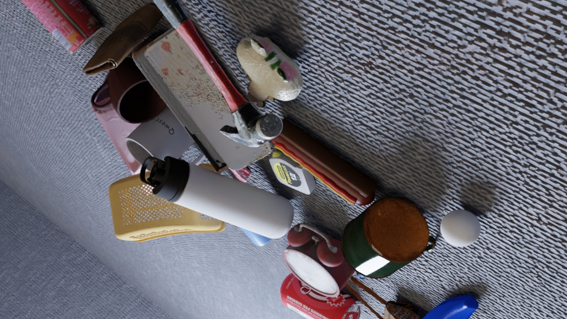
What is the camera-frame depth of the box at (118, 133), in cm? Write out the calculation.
Edge pixels: (91, 95), (139, 171)
True span across the view ~ 16.7 cm
Span in the image = sqrt((139 - 91)**2 + (171 - 95)**2) = 90 px
Focal length ~ 570 px
Distance from the camera = focal length * true span / span in the image = 570 * 16.7 / 90 = 105.8 cm
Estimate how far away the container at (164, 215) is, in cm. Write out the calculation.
Edge pixels: (116, 237), (224, 223)
True span across the view ~ 19.6 cm
Span in the image = sqrt((224 - 116)**2 + (237 - 223)**2) = 109 px
Distance from the camera = focal length * true span / span in the image = 570 * 19.6 / 109 = 102.5 cm
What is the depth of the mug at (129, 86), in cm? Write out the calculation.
Edge pixels: (111, 69), (149, 120)
True span across the view ~ 9.7 cm
Span in the image = sqrt((149 - 111)**2 + (120 - 69)**2) = 64 px
Distance from the camera = focal length * true span / span in the image = 570 * 9.7 / 64 = 86.4 cm
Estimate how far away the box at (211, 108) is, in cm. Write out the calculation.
Edge pixels: (149, 43), (250, 164)
True span across the view ~ 22.2 cm
Span in the image = sqrt((250 - 149)**2 + (164 - 43)**2) = 158 px
Distance from the camera = focal length * true span / span in the image = 570 * 22.2 / 158 = 80.1 cm
